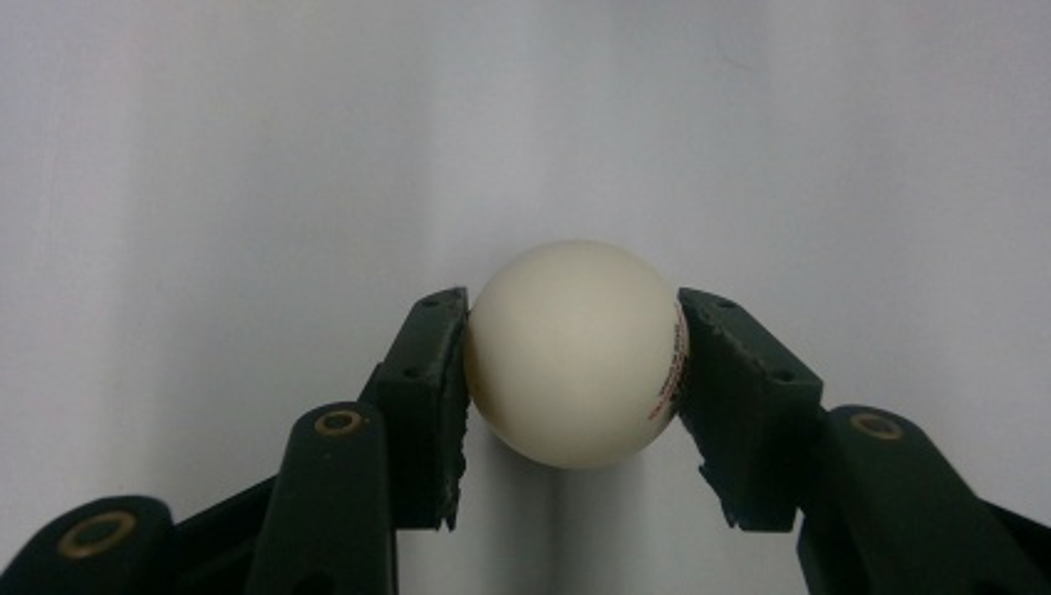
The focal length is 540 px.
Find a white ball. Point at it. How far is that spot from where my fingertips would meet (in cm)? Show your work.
Where the fingertips would meet: pixel (571, 333), depth ≈ 11.4 cm
White ball: pixel (578, 340), depth ≈ 7.2 cm
Forward = object depth − fingertip depth = 7.2 − 11.4 = -4.2 cm
Right of the fingertips ≈ -0.3 cm
Down from the fingertips ≈ -0.2 cm
Total distance = √(forward² + right² + down²) = √((-4.2)² + (-0.3)² + (-0.2)²) = 4.2 cm
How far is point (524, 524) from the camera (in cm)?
12.7
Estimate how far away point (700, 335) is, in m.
0.087
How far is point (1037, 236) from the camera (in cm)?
13.6
